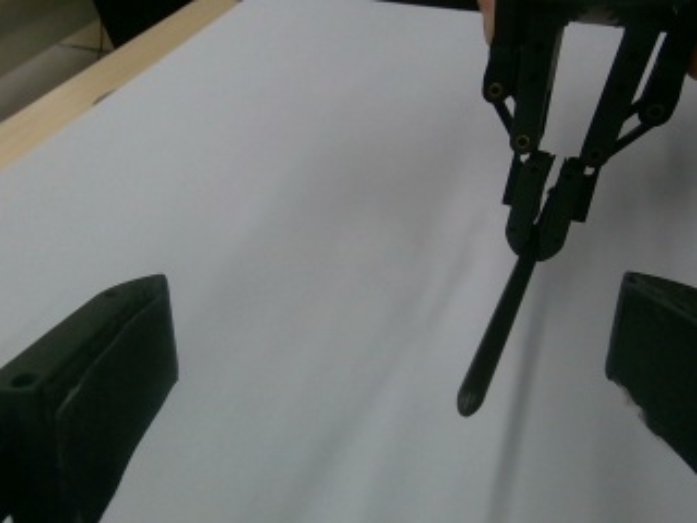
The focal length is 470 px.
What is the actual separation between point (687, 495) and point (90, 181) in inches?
15.66

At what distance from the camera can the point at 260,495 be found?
7.95 inches

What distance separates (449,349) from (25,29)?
1690mm

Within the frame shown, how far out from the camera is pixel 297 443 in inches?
8.51

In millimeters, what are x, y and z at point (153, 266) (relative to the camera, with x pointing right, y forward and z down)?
(-121, 290, 3)

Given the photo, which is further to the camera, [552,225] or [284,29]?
[284,29]

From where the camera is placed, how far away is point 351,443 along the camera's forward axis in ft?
0.71

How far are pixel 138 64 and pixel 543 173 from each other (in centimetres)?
47.6

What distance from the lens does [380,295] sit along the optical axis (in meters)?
0.27

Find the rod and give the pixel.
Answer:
(502,327)

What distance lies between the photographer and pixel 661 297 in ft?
0.27

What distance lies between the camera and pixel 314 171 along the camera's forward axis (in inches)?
13.53

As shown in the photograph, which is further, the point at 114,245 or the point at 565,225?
the point at 114,245

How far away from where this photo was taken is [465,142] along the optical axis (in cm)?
35.7

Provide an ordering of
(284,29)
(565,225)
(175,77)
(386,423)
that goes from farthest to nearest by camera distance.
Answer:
(284,29) → (175,77) → (386,423) → (565,225)

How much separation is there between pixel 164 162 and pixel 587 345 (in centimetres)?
31.2

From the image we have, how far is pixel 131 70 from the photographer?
49.8 centimetres

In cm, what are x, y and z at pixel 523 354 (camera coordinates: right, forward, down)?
(8.9, 24.1, 4.7)
